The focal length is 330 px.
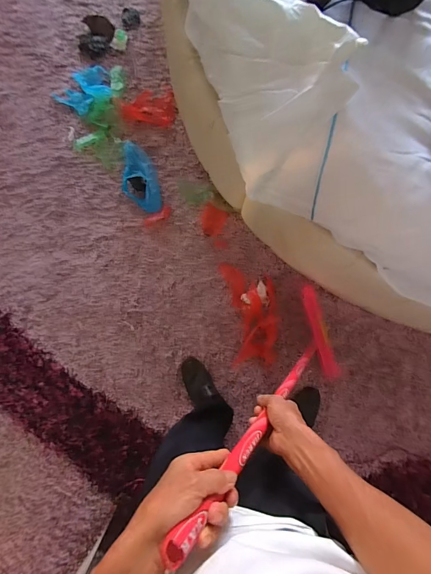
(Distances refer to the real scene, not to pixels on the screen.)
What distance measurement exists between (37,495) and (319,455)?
1.120 m

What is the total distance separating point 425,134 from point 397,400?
0.903 m

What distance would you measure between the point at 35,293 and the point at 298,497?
104.8 centimetres

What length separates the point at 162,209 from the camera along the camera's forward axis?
118.0cm

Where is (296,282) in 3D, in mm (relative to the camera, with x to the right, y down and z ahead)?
(290, -17, 1164)

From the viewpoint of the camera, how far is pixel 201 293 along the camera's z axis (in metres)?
1.165

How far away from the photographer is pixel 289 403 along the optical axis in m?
0.497

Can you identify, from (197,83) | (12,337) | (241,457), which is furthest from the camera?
(12,337)

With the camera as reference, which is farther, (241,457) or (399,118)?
(399,118)

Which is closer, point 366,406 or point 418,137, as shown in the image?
point 418,137

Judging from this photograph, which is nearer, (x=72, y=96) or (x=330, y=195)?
(x=330, y=195)

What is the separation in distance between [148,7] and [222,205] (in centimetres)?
81.9

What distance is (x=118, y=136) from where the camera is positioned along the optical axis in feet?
3.979

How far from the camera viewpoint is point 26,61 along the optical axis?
3.931ft

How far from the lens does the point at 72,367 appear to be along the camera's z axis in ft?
3.732

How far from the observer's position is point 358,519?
0.346 metres

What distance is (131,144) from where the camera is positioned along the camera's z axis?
3.817ft

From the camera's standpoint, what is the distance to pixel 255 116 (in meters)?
0.712

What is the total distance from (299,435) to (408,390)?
3.125 feet

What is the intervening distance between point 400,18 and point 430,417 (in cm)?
120.1

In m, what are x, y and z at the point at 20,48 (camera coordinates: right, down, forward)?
(-0.716, -0.878, 1.196)

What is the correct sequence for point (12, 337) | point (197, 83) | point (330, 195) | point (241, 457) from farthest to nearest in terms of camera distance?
point (12, 337), point (197, 83), point (330, 195), point (241, 457)

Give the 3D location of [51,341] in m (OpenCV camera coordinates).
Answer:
(-0.572, 0.190, 1.139)
